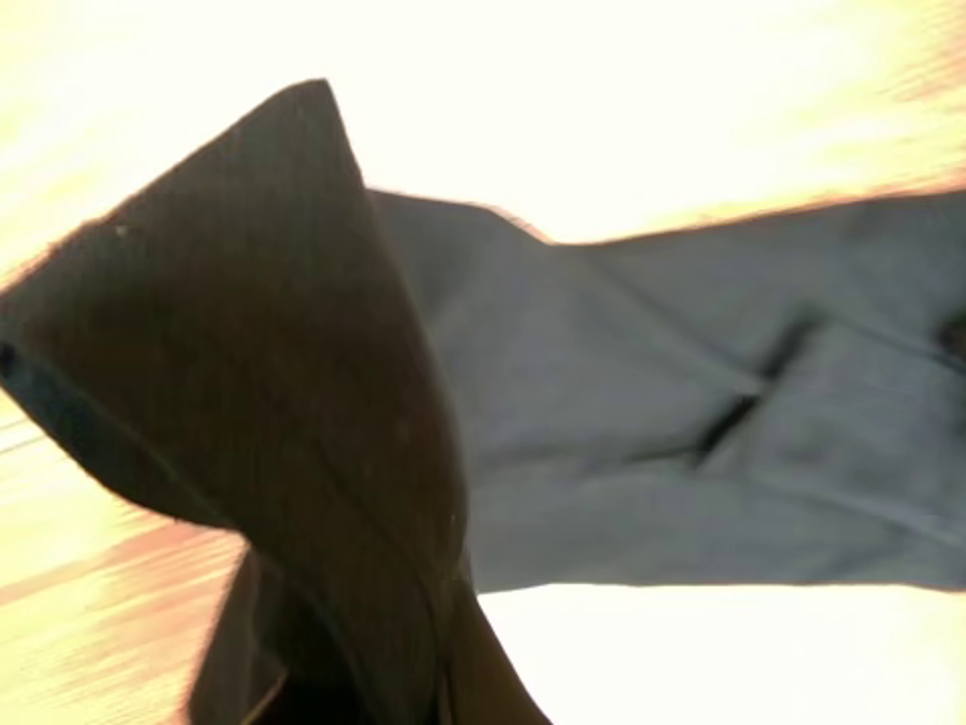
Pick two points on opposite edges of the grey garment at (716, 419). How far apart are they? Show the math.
Actual size ≈ 17.9 cm
Opposite edges: (713, 228), (719, 582)
Size in the image = √((719 - 713)² + (582 - 228)²) = 354 px
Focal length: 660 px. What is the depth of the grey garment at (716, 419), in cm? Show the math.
Distance = focal length · actual size / size in the image = 660 · 17.9 / 354 = 33.4 cm
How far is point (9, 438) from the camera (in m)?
0.284
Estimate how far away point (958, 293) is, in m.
0.327
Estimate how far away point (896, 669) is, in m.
0.355
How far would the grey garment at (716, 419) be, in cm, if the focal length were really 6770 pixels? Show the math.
Distance = focal length · actual size / size in the image = 6770 · 17.9 / 354 = 342.3 cm
